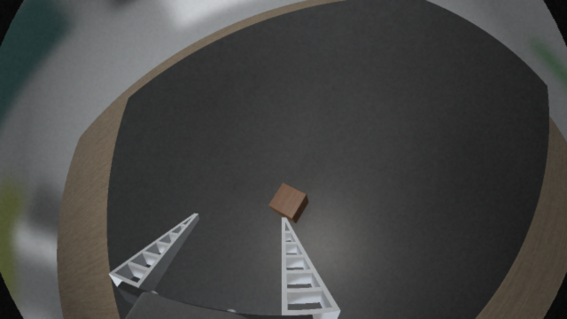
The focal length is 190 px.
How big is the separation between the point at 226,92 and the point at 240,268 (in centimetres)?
29.4

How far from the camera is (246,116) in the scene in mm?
283

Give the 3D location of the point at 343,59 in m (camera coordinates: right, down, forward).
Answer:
(0.115, -0.191, 0.316)

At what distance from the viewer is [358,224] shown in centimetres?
17.4

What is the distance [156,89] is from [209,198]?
1.419ft

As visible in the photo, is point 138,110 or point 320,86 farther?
point 138,110

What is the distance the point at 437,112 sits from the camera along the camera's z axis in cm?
21.8

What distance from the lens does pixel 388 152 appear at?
0.21 meters

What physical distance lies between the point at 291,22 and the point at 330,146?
1.524 ft

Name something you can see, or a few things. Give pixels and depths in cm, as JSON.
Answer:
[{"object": "cube", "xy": [289, 202], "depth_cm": 17.4}]

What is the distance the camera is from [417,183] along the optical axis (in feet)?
0.58

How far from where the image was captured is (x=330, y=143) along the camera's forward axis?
0.23 meters

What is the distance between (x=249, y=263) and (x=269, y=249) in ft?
0.09

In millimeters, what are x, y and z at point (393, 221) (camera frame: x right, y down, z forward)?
(114, 65, 166)

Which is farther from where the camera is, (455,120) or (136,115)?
(136,115)

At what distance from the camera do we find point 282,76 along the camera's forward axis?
1.048 ft

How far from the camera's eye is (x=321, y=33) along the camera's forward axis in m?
0.39

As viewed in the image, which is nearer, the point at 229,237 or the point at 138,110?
the point at 229,237
